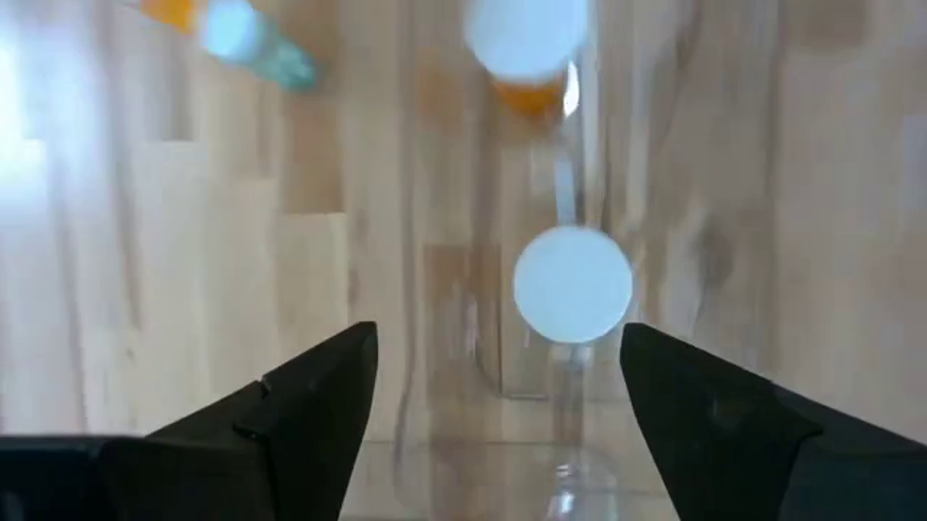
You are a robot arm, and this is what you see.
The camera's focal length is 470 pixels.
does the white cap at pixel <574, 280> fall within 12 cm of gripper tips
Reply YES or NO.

YES

